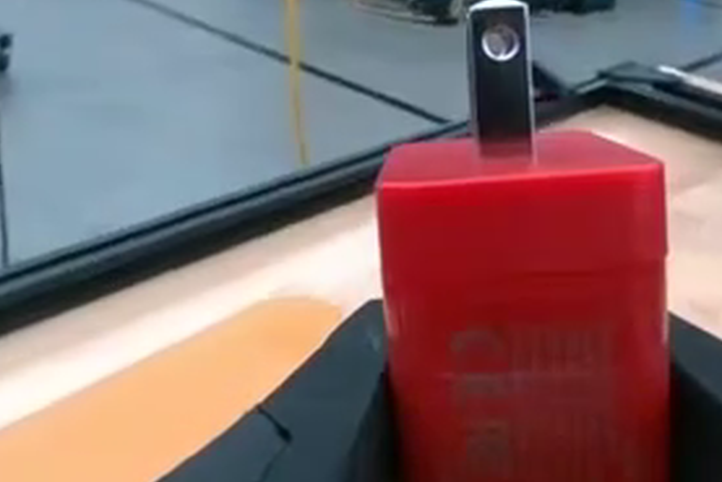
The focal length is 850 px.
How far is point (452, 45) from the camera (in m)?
4.14
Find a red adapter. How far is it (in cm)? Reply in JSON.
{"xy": [519, 212], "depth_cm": 7.9}
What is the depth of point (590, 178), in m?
0.08
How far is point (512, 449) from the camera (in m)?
0.08
